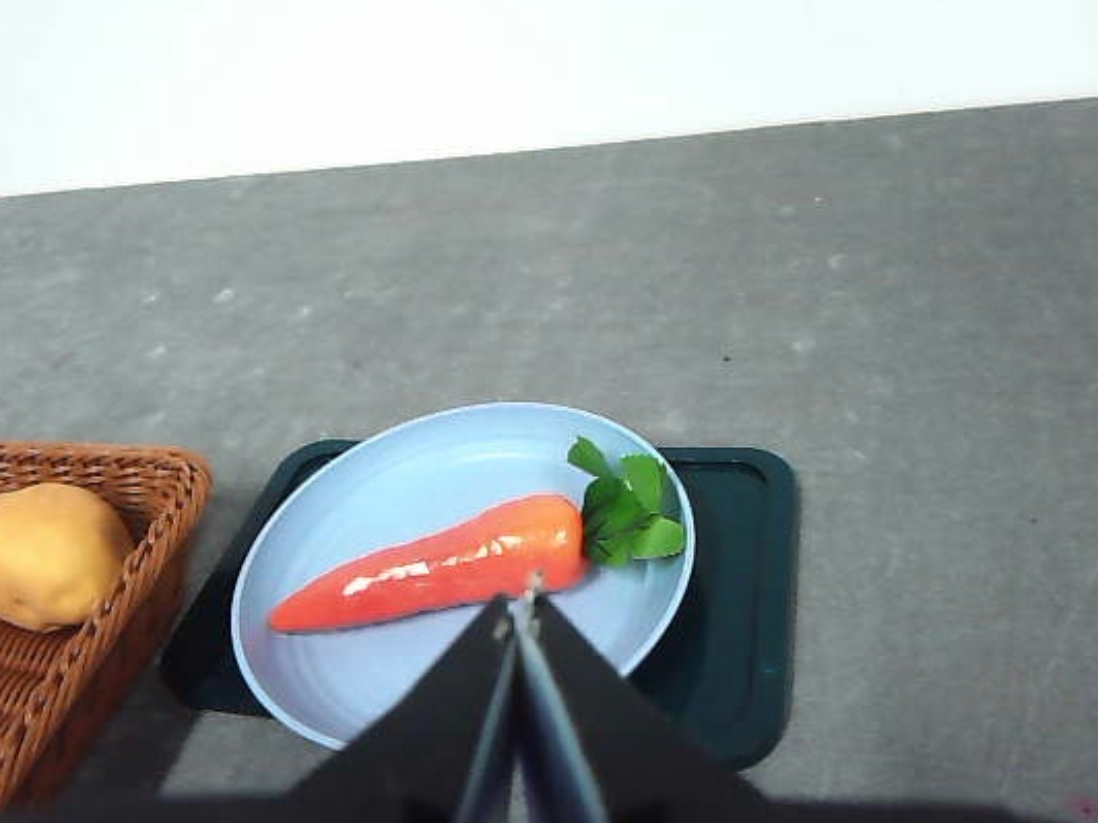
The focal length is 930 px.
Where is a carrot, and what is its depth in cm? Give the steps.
Location: (430, 568)
Opposite edges: (304, 586), (582, 535)
Apparent size = sqrt((582 - 304)**2 + (586 - 535)**2) = 283 px
Actual size ~ 12.0 cm
Distance = focal length * actual size / apparent size = 930 * 12.0 / 283 = 39.4 cm
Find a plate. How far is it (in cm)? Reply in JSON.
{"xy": [360, 491], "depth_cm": 45.4}
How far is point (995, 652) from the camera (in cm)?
34.5
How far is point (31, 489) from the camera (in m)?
0.43
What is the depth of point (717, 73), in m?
0.69
